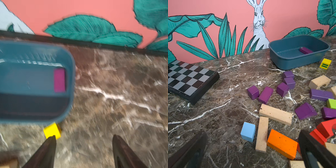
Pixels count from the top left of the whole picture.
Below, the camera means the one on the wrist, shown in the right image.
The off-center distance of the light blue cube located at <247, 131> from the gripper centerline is 0.010 metres to the left.
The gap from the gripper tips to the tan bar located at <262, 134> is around 0.154 metres.
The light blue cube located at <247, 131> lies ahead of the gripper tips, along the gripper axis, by 0.085 metres.
